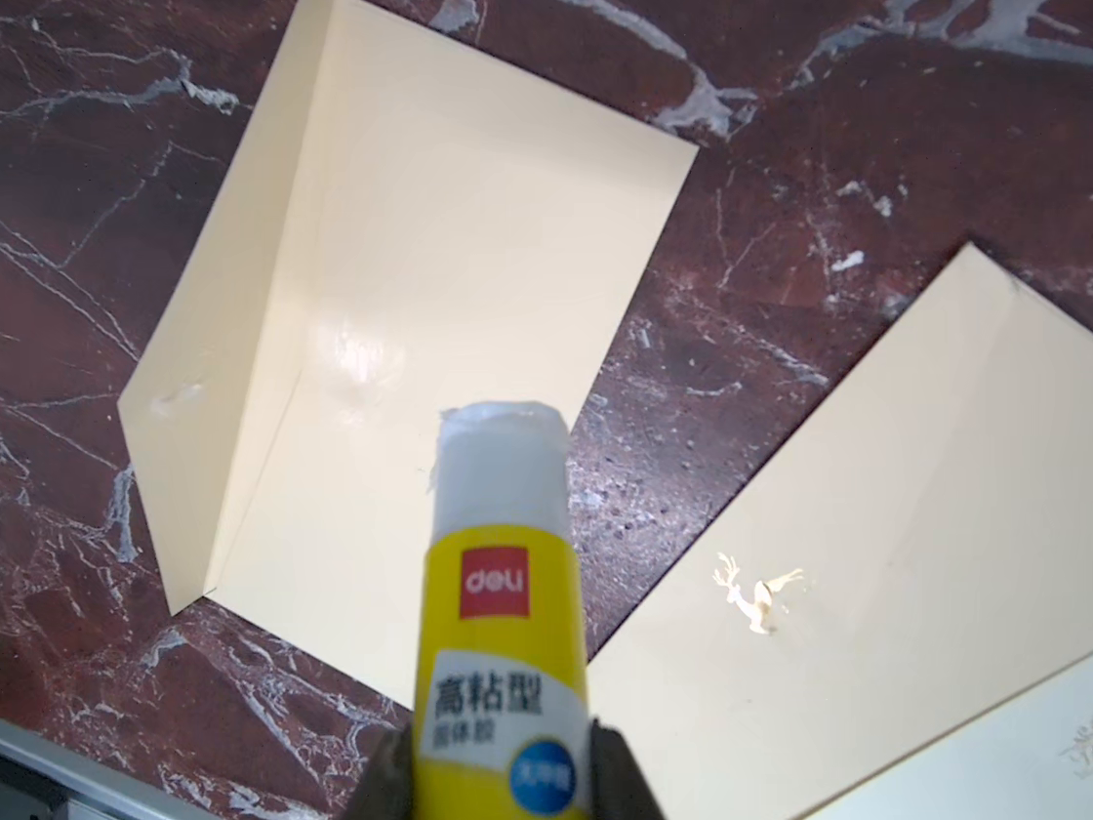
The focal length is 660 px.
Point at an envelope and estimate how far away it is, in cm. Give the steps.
Pixel: (1002, 496)
Edge pixels: (806, 419), (1011, 695)
Apparent size = sqrt((1011 - 806)**2 + (695 - 419)**2) = 344 px
Real size ~ 10.7 cm
Depth = focal length * real size / apparent size = 660 * 10.7 / 344 = 20.5 cm
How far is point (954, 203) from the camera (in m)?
0.170
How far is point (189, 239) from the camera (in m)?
0.225
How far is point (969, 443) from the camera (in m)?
0.184
